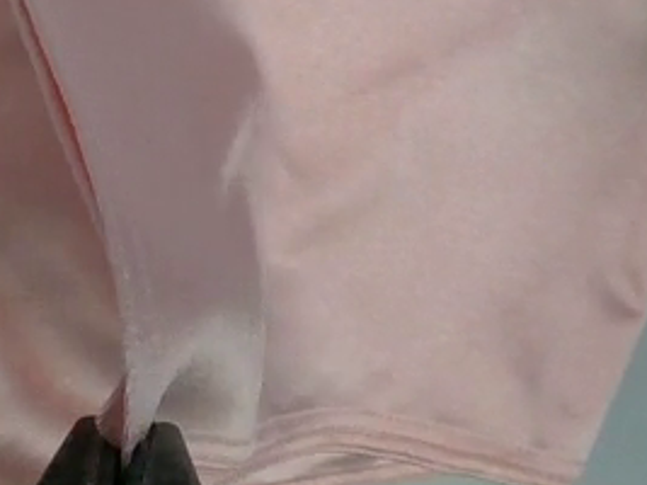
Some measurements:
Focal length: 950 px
(1) Estimate the camera's range to the spot at pixel (357, 343).
Solution: Roughly 261 mm
(2) Estimate the camera's range to the spot at pixel (122, 415).
Solution: Roughly 135 mm
(3) Estimate the camera's range to the spot at pixel (502, 350).
Solution: Roughly 293 mm
(4) Estimate the camera's range to the spot at pixel (308, 440).
Solution: Roughly 263 mm
(5) Estimate the camera's range to the spot at pixel (393, 333).
Solution: Roughly 268 mm
(6) Estimate the camera's range to the spot at pixel (580, 69).
Solution: Roughly 272 mm
